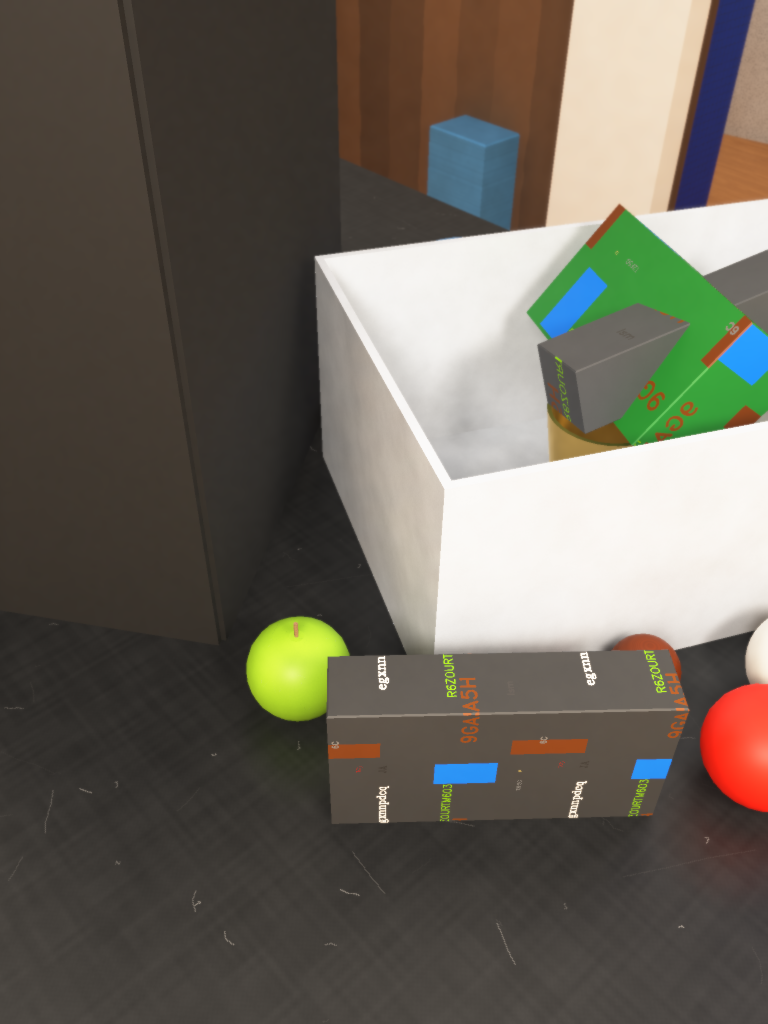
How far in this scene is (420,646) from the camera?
556 millimetres

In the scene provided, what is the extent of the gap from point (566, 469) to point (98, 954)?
12.82 inches

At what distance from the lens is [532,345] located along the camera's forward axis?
2.414 feet

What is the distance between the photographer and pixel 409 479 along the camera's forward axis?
51.0 cm

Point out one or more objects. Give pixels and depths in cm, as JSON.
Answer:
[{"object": "box", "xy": [703, 358], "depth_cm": 54.2}]

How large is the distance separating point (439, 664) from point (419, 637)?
0.283 feet

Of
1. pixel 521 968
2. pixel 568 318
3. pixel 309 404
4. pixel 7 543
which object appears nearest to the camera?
pixel 521 968

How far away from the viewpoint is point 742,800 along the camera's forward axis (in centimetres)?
49.3

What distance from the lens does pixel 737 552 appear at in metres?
0.55

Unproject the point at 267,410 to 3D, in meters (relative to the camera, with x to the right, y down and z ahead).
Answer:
(-0.077, -0.067, 0.624)

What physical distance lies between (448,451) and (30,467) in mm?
335

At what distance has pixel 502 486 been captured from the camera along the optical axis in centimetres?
46.2

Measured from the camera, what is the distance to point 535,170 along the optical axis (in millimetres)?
2069

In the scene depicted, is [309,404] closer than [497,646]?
No

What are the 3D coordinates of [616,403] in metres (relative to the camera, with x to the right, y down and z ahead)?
(0.140, -0.065, 0.568)

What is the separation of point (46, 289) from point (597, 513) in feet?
0.97

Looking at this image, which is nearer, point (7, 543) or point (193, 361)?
point (193, 361)

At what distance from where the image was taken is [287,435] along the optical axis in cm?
68.4
